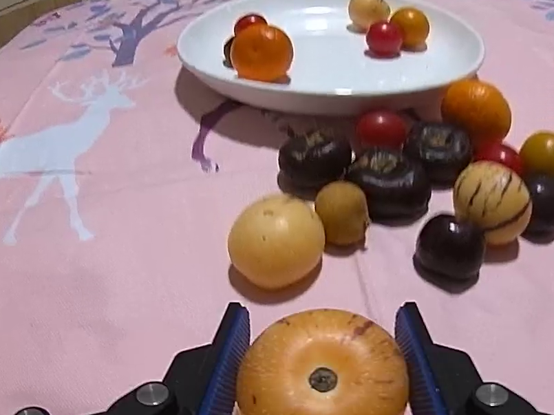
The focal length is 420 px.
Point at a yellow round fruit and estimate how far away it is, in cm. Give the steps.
Position in the image: (275, 243)
Edge pixels: (238, 271), (315, 213)
Apparent span = √((315 − 238)² + (271 − 213)²) = 96 px
True span ≈ 4.2 cm
Distance = focal length × true span / apparent span = 420 × 4.2 / 96 = 18.4 cm
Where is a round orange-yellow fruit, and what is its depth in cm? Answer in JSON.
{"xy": [321, 386], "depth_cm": 9.2}
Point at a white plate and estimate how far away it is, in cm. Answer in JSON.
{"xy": [332, 75], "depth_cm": 32.7}
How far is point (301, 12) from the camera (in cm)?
41.8
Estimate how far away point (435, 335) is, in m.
0.17
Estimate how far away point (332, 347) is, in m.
0.10
